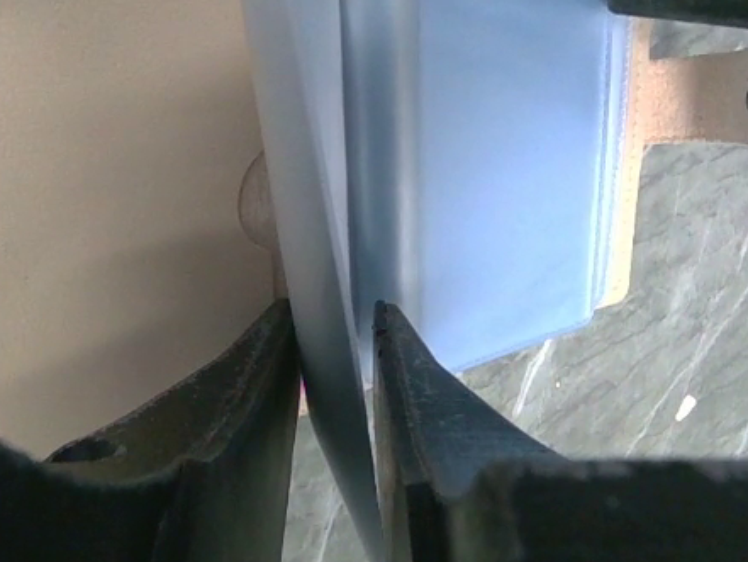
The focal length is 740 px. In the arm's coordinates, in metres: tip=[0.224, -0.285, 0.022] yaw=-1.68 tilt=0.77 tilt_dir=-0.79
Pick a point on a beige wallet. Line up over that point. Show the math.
Beige wallet: at (41, 16)
Spot straight below the gripper: (336, 314)
Gap right in the picture ≈ -0.048 m
Gap up in the picture ≈ 0.058 m
Picture right, in the arm's axes = (cos(yaw), sin(yaw)) = (cos(-1.68), sin(-1.68)) = (-0.109, -0.994)
Picture up, in the arm's axes = (-sin(yaw), cos(yaw)) = (0.994, -0.109)
Move = gap right × picture right + gap up × picture up = -0.048 × (-0.109, -0.994) + 0.058 × (0.994, -0.109) = (0.063, 0.041) m
Target = tip + move = (0.224, -0.285) + (0.063, 0.041) = (0.287, -0.244) m
Distance to move = √(0.063² + 0.041²) = 0.075 m
Lined up before the move (within 0.02 m)? 0.075 ≥ 0.02, so no
